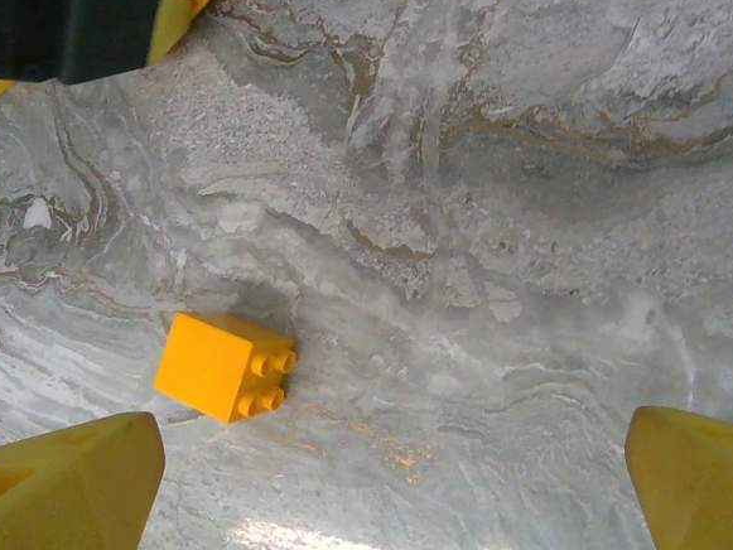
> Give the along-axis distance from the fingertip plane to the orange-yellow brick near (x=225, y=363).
7.8 centimeters.
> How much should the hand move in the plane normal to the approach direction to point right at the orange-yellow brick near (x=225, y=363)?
Left by 6.2 centimeters / down by 4.6 centimeters.
